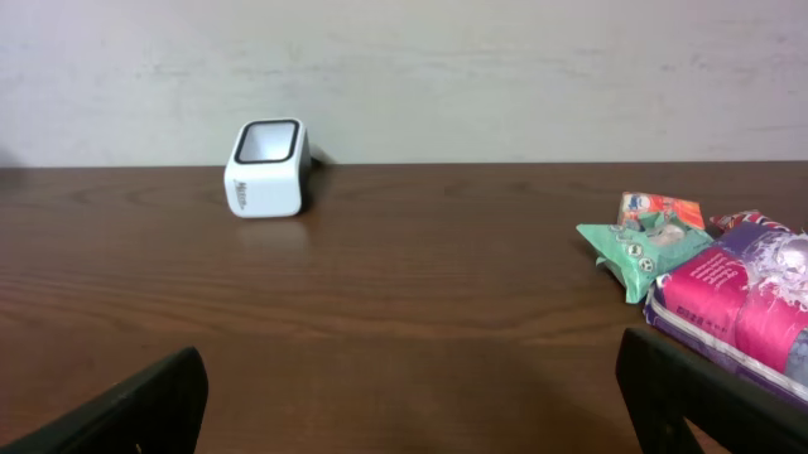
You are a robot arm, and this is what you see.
Measured sideways from the fingers, the position of the teal packet is 0.198 metres to the right.
Ignoring sideways offset, the teal packet is ahead of the fingertips along the tool axis by 0.228 metres.
